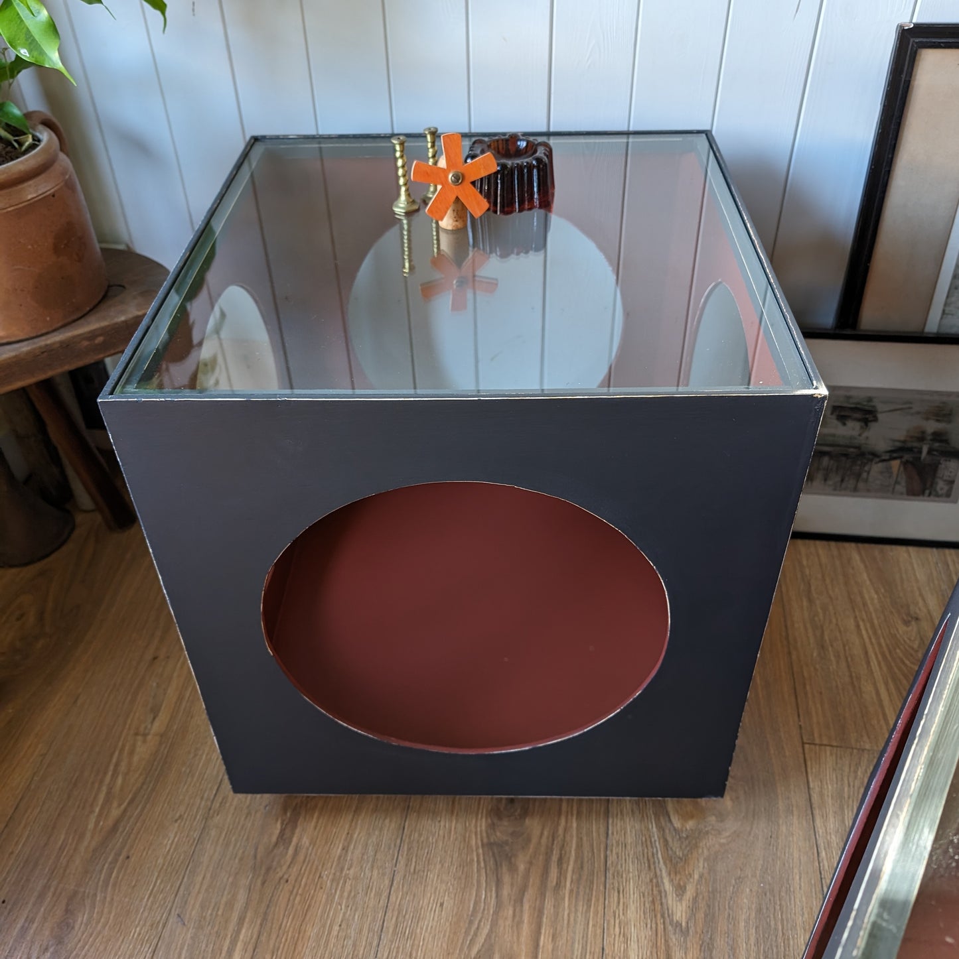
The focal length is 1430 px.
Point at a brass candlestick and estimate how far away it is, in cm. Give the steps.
Pixel: (403, 180)
Edge pixels: (398, 136), (406, 215)
Apparent span = √((406 − 398)² + (215 − 136)²) = 79 px
True span ≈ 6.8 cm
Distance = focal length × true span ÷ apparent span = 1430 × 6.8 ÷ 79 = 123.1 cm
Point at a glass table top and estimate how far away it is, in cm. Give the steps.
Pixel: (470, 287)
Edge pixels: (167, 287), (772, 282)
Apparent span = √((772 − 167)² + (287 − 282)²) = 605 px
True span ≈ 46.8 cm
Distance = focal length × true span ÷ apparent span = 1430 × 46.8 ÷ 605 = 110.6 cm
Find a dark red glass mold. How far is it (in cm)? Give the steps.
Pixel: (516, 174)
Edge pixels: (481, 137), (546, 209)
Apparent span = √((546 − 481)² + (209 − 137)²) = 97 px
True span ≈ 8.3 cm
Distance = focal length × true span ÷ apparent span = 1430 × 8.3 ÷ 97 = 122.4 cm
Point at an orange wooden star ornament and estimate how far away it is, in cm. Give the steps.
Pixel: (454, 178)
Edge pixels: (442, 219), (456, 133)
Apparent span = √((456 − 442)² + (219 − 133)²) = 87 px
True span ≈ 7.2 cm
Distance = focal length × true span ÷ apparent span = 1430 × 7.2 ÷ 87 = 118.3 cm
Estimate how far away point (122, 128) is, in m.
1.382
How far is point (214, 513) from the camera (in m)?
1.045
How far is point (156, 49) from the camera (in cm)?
132.8
